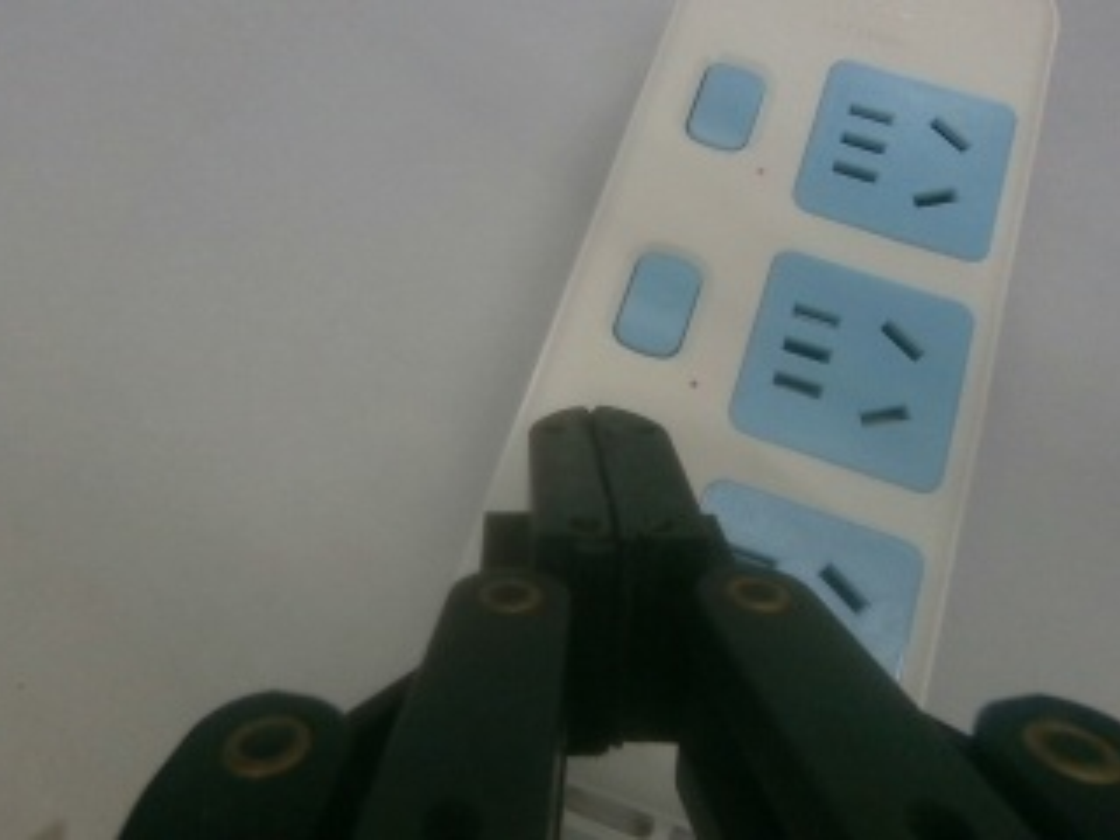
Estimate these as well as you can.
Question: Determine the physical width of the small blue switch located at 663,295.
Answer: I'd say 11 millimeters.

